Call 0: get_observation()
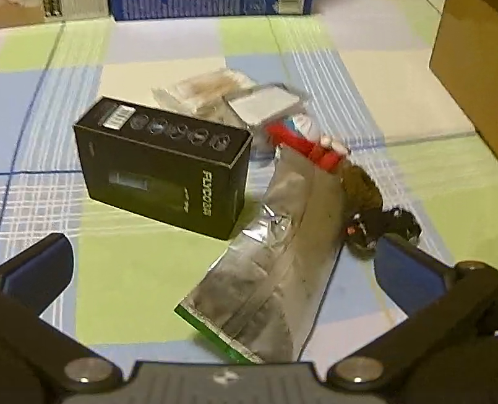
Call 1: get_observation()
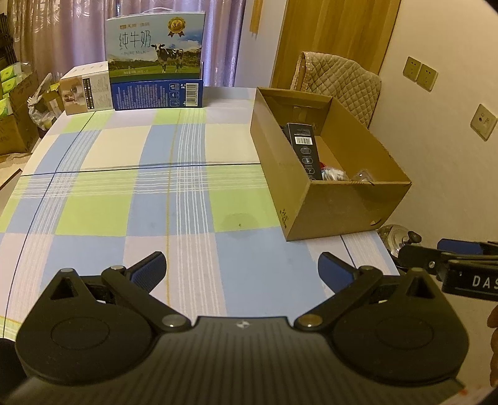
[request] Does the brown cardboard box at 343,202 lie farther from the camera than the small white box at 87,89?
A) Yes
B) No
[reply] B
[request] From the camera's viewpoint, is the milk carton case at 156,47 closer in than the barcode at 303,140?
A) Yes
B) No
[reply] B
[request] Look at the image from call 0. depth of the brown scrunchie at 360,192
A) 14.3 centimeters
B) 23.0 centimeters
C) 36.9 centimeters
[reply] C
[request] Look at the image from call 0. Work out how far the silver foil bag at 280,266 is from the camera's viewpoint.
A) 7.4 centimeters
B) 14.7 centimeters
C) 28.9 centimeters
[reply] C
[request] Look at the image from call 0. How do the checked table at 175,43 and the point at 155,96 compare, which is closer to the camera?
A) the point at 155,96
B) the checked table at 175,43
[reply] A
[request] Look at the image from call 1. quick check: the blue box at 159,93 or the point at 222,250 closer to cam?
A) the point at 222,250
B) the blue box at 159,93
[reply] A
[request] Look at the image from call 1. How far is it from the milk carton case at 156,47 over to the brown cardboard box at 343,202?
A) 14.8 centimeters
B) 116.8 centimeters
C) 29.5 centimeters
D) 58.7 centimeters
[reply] D
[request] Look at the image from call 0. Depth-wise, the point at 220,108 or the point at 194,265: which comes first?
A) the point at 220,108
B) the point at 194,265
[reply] B
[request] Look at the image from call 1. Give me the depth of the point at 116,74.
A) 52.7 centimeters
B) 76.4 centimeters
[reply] A
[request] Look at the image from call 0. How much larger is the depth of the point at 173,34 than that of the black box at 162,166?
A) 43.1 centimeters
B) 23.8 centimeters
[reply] B
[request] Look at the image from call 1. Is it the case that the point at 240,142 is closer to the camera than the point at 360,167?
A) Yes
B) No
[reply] B
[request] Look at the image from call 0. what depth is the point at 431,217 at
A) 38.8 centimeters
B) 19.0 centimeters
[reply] A
